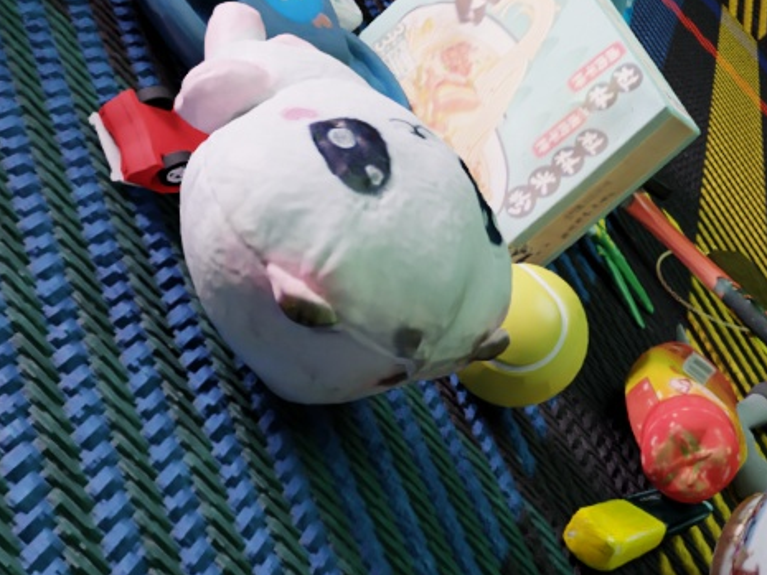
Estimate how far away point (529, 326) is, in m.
0.65
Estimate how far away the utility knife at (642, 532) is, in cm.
72.6
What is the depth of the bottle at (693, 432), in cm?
79.3
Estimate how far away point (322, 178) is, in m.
0.51
